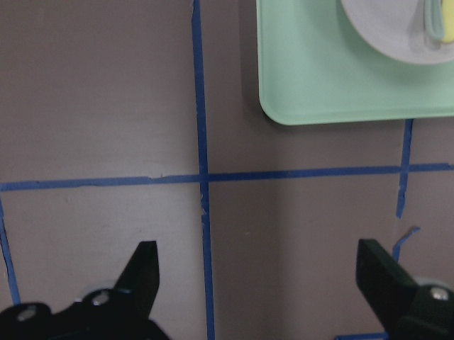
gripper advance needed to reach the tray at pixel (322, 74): 9.3 in
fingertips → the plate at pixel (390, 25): 12.6 in
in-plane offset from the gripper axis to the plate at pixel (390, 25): 6.0 in right, then 5.9 in up
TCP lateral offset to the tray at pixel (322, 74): 3.2 in right
